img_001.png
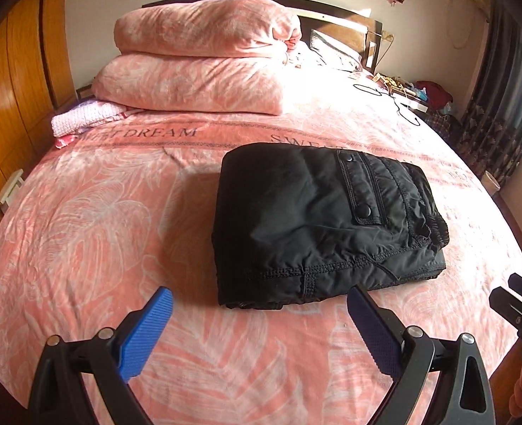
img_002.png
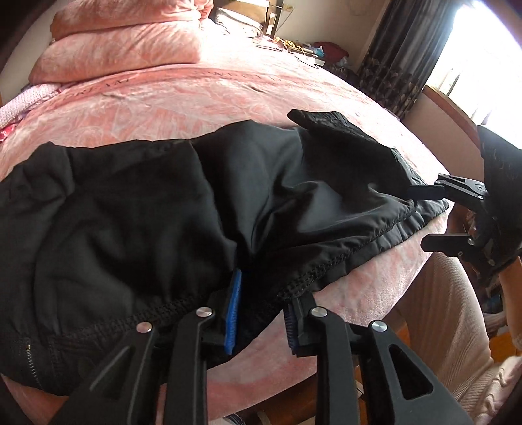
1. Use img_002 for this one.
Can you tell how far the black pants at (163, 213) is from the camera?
128 millimeters.
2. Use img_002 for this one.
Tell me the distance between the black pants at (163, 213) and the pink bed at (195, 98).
276 millimeters.
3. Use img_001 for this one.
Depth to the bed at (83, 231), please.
267 millimeters.
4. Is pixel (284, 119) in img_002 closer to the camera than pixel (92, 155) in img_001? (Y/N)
Y.
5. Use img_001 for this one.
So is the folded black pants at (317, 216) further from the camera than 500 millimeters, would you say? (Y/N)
N.
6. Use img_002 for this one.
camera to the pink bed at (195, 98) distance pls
294 millimeters.
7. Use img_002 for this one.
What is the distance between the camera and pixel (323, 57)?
1484 millimeters.
